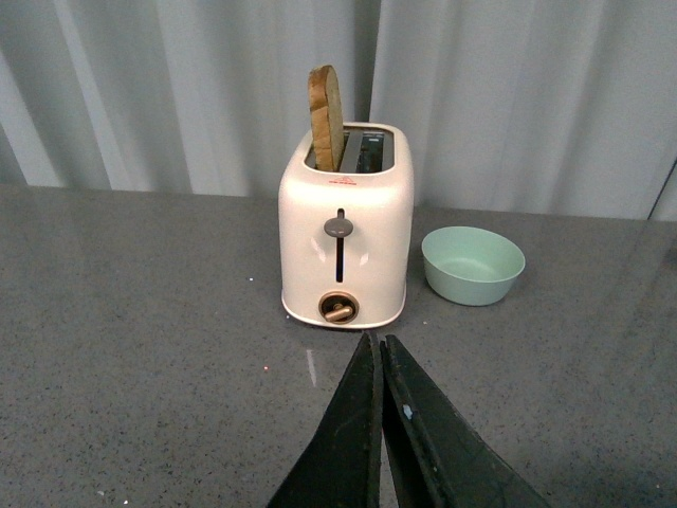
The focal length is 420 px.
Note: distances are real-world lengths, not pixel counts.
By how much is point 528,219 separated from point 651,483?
44.5 cm

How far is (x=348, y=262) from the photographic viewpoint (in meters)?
0.383

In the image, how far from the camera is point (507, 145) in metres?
0.626

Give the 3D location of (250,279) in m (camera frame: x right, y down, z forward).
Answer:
(-0.108, 0.024, 0.522)

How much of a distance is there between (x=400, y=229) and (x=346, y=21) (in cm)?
33.8

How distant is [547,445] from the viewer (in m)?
0.336

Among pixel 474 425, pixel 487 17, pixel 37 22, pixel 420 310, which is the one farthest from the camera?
pixel 37 22

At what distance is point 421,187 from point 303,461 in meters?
0.669

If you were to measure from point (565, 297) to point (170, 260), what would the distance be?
1.637 ft

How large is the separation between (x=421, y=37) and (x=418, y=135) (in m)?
0.137

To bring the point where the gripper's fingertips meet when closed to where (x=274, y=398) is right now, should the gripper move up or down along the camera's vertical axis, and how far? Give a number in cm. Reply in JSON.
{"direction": "down", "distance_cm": 10.1}

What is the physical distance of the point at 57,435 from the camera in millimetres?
338

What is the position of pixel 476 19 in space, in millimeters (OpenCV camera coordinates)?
(180, -312, 543)

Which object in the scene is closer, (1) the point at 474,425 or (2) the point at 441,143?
(1) the point at 474,425

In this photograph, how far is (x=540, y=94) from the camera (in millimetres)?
591

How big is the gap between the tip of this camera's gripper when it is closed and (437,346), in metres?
0.348

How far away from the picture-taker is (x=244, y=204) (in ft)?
2.327

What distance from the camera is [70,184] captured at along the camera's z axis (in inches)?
29.86

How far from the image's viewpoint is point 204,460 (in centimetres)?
32.1

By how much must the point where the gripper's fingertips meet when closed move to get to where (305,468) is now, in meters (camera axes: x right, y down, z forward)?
(-0.014, 0.008, -0.041)

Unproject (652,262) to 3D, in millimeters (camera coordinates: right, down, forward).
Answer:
(430, 4, 572)

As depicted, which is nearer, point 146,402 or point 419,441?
point 419,441

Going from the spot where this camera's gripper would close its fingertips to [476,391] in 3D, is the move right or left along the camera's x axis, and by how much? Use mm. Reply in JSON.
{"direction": "right", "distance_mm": 117}

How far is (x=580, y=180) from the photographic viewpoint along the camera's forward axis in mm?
653

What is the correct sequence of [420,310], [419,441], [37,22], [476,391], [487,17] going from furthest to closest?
[37,22] → [487,17] → [420,310] → [476,391] → [419,441]

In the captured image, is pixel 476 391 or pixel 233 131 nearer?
pixel 476 391

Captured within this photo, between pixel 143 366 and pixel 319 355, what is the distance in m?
0.170
